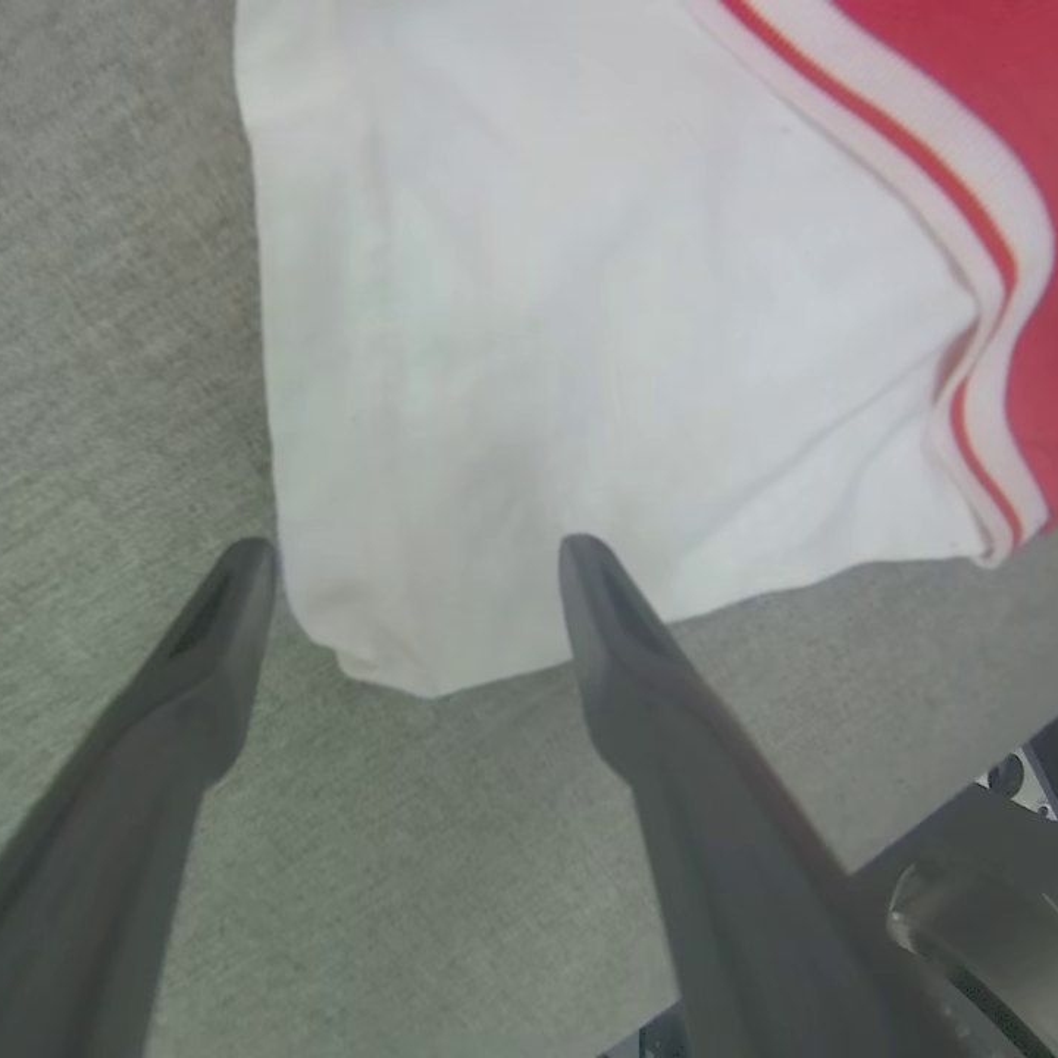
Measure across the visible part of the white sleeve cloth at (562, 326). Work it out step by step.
True span ≈ 12.5 cm
Endpoints: (265, 354), (965, 290)
Span in the image = √((965 − 265)² + (354 − 290)²) = 703 px
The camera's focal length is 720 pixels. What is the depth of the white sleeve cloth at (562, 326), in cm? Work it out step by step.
Distance = focal length × true span / span in the image = 720 × 12.5 / 703 = 12.8 cm
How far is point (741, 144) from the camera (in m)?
0.119
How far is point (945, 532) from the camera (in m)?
0.140
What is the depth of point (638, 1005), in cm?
15.5
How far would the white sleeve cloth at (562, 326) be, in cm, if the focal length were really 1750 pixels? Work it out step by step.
Distance = focal length × true span / span in the image = 1750 × 12.5 / 703 = 31.1 cm
